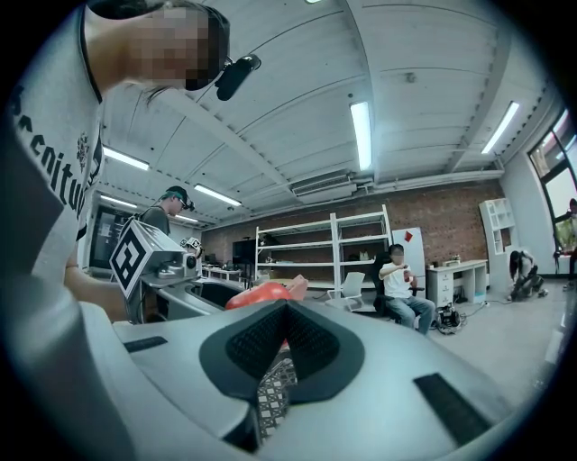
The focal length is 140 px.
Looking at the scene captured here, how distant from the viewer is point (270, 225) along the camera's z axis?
3.725 meters

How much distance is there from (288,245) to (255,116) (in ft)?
7.157

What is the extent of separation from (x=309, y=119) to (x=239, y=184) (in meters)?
1.913

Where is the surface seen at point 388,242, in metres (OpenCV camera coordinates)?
(1.689, 0.220, 2.021)

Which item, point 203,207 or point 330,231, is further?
point 203,207

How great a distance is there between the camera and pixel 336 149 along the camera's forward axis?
1.845 metres

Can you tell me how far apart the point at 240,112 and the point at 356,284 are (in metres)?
2.672

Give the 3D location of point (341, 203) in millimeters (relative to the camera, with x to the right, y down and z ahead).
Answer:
(1160, -573, 2883)

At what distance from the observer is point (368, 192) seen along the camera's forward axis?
2.467 meters

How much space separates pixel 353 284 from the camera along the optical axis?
180.7 cm

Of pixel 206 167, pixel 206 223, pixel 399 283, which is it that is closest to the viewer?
pixel 399 283

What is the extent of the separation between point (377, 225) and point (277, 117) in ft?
8.281

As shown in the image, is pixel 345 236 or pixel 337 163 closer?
pixel 337 163

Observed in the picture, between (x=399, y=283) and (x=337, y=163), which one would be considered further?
(x=337, y=163)

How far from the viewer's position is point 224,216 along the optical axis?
453.3 cm

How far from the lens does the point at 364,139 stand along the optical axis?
4.195 ft

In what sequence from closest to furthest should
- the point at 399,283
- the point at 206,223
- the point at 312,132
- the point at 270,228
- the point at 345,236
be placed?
the point at 399,283, the point at 312,132, the point at 345,236, the point at 270,228, the point at 206,223

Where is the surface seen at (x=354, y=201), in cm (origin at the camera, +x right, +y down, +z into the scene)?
(142.6, -61.9, 275.4)

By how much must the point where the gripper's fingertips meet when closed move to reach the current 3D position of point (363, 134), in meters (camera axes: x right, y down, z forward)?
(0.838, -1.111, 1.114)

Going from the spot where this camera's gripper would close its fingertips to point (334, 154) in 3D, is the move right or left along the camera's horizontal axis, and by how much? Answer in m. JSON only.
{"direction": "right", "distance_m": 0.723}

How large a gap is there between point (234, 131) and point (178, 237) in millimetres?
4533

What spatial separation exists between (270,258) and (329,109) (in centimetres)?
295.4

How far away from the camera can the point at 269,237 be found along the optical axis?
3.133m

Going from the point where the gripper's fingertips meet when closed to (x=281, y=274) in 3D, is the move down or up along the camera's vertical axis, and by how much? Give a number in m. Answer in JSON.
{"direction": "down", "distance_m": 0.998}

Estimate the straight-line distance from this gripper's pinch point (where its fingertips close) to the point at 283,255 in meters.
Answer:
3.221

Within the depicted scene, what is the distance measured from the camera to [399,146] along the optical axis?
5.188ft

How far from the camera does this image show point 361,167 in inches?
70.03
